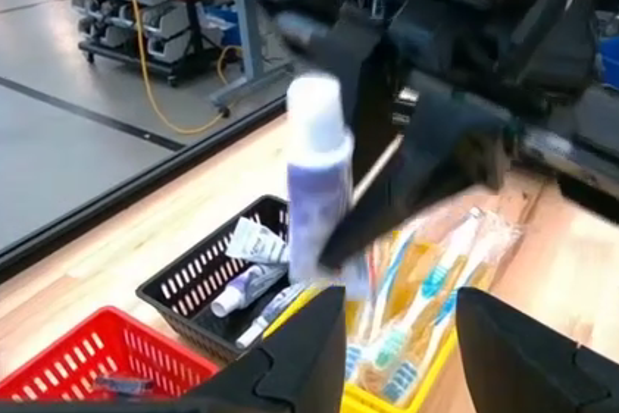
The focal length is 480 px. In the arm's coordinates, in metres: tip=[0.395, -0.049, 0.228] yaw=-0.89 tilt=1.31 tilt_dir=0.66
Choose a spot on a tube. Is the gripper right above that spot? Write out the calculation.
Tube: at (316, 168)
Where the gripper would land: below the picture
Offset right in the picture: about -0.025 m
Offset up in the picture: about 0.060 m
Picture right, in the arm's axes = (cos(yaw), sin(yaw)) = (cos(-0.89), sin(-0.89)) = (0.629, -0.777)
Picture up, in the arm's axes = (-sin(yaw), cos(yaw)) = (0.777, 0.629)
Move = offset right * picture right + offset up * picture up = -0.025 * (0.629, -0.777) + 0.060 * (0.777, 0.629) = (0.031, 0.057) m
New position = tip + move = (0.395, -0.049) + (0.031, 0.057) = (0.426, 0.008) m
Distance to move = sqrt(0.031^2 + 0.057^2) = 0.065 m
Lined up (within 0.02 m)? 0.065 >= 0.02, so no
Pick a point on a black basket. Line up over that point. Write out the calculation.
Black basket: at (228, 275)
Where the gripper would land: below the picture
Offset right in the picture: about -0.116 m
Offset up in the picture: about 0.249 m
Picture right, in the arm's axes = (cos(yaw), sin(yaw)) = (cos(-0.89), sin(-0.89)) = (0.629, -0.777)
Picture up, in the arm's axes = (-sin(yaw), cos(yaw)) = (0.777, 0.629)
Move = offset right * picture right + offset up * picture up = -0.116 * (0.629, -0.777) + 0.249 * (0.777, 0.629) = (0.121, 0.247) m
New position = tip + move = (0.395, -0.049) + (0.121, 0.247) = (0.516, 0.198) m
Distance to move = sqrt(0.121^2 + 0.247^2) = 0.275 m
Already lined up (within 0.02 m)? 0.275 >= 0.02, so no
